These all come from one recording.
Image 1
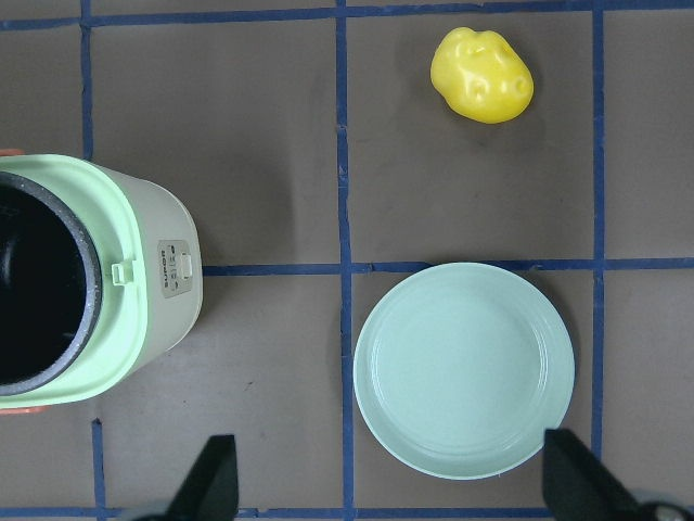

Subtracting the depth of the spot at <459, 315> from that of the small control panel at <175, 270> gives -8.8 centimeters.
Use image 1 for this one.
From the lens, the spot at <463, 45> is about 41.5 centimeters away.
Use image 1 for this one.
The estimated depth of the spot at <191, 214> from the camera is 47.7 centimeters.
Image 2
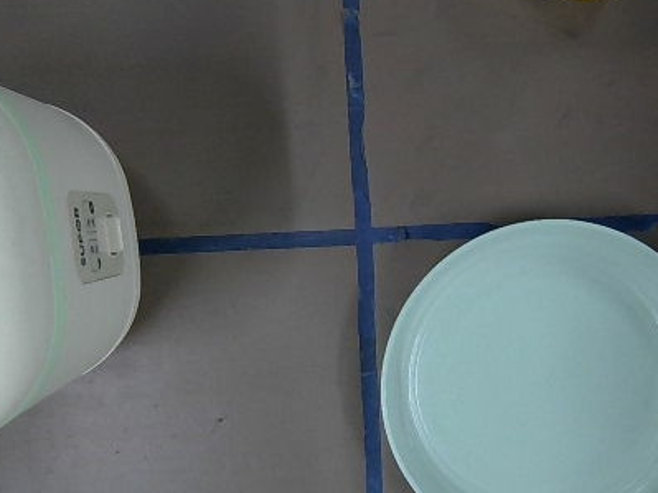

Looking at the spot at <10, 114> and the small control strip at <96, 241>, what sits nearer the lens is the spot at <10, 114>.
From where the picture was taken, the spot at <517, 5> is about 44.8 centimeters away.
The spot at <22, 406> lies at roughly 33.1 centimeters from the camera.
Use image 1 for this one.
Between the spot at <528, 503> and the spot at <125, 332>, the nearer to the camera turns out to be the spot at <125, 332>.
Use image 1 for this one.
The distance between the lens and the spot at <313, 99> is 46.8 centimeters.
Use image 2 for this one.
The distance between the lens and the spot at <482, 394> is 45.4 centimeters.
